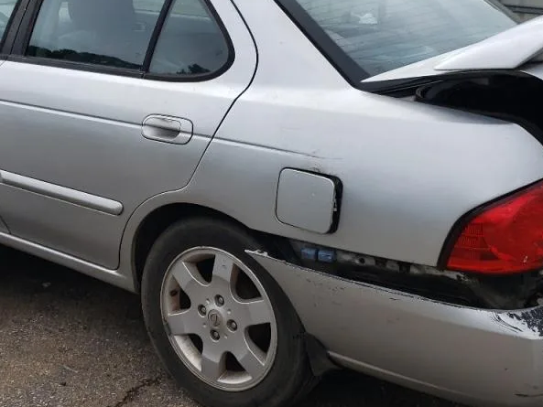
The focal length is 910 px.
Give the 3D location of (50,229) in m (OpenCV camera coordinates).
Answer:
(-0.84, 0.10, 3.41)

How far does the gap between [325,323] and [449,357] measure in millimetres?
374

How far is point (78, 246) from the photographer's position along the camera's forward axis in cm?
337

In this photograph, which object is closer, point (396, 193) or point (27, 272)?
point (396, 193)

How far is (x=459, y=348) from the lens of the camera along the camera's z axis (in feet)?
8.14

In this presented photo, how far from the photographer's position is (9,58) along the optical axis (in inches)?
136

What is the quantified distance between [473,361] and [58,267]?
234 centimetres

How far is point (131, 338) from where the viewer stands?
3620mm

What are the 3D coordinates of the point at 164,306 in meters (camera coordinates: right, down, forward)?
(-0.37, 0.35, 3.11)

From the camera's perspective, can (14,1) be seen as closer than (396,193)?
No

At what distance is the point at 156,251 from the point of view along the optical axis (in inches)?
121

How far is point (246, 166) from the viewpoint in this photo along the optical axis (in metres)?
2.71

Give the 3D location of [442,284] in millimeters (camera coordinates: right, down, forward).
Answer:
(455, 217, 2484)

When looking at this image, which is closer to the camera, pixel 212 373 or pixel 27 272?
pixel 212 373

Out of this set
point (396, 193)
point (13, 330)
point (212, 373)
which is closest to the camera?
point (396, 193)

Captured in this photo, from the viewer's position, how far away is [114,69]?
3152 millimetres

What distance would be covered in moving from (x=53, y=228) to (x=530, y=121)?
1.77m

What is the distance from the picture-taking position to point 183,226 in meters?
2.97

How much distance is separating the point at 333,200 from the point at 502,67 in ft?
1.86

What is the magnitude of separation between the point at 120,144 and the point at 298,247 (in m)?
0.76

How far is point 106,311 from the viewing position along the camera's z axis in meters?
3.85

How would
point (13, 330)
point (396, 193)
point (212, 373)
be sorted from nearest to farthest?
point (396, 193) → point (212, 373) → point (13, 330)

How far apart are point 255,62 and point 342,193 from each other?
563mm
